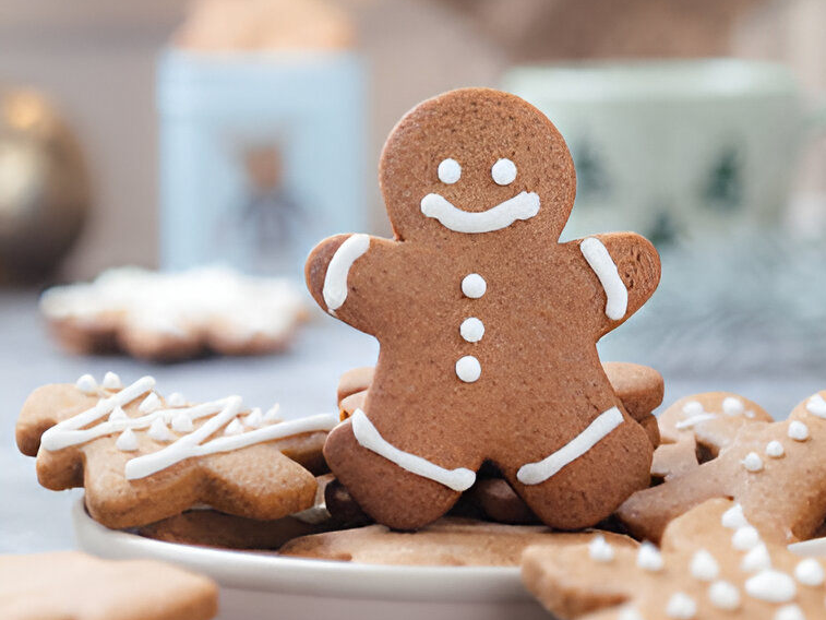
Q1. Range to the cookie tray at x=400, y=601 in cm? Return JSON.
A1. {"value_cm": 38.4}

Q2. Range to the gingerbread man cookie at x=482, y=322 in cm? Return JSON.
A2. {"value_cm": 42.1}

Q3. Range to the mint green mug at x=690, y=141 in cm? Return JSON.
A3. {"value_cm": 71.6}

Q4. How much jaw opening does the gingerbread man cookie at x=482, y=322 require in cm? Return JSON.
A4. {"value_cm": 6.6}

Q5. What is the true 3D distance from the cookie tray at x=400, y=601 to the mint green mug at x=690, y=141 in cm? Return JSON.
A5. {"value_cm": 35.4}

